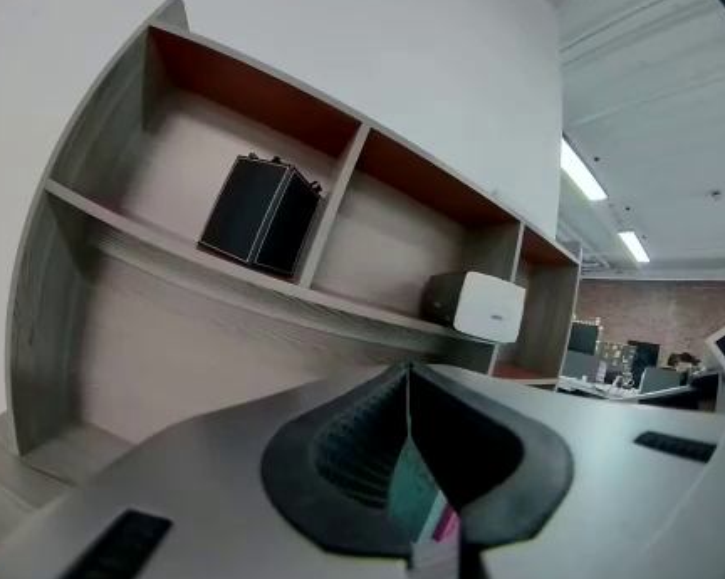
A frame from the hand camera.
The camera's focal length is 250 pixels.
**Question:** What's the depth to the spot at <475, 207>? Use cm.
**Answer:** About 37.9 centimeters.

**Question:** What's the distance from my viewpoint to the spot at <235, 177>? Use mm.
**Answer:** About 269 millimeters.

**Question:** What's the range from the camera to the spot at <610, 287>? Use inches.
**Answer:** About 141.0 inches.

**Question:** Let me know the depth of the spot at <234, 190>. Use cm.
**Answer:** About 26.8 centimeters.

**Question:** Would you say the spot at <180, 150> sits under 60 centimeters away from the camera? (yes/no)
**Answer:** Yes.

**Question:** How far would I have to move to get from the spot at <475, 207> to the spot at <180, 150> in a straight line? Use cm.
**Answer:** About 47.0 centimeters.

